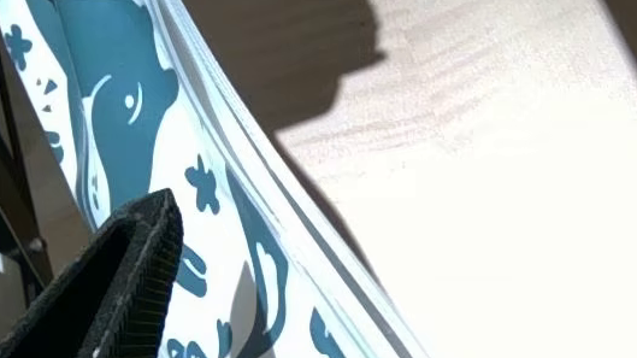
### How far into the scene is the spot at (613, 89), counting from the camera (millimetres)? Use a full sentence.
In this image, the depth of the spot at (613, 89) is roughly 297 mm.

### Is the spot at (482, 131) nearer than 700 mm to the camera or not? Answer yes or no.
yes

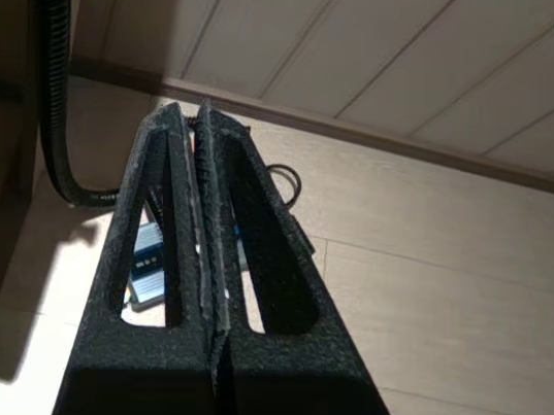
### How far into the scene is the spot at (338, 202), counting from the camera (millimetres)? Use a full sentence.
In this image, the depth of the spot at (338, 202) is roughly 1158 mm.

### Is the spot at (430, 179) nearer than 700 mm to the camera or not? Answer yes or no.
no

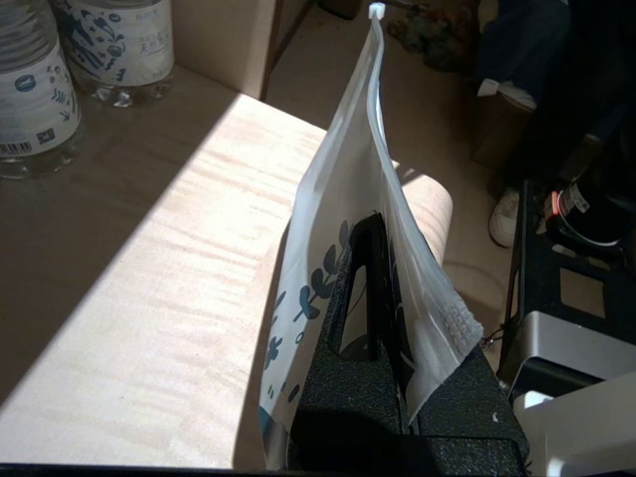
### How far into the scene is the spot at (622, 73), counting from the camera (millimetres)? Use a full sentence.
In this image, the depth of the spot at (622, 73) is roughly 1026 mm.

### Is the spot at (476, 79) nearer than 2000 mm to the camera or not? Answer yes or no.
yes

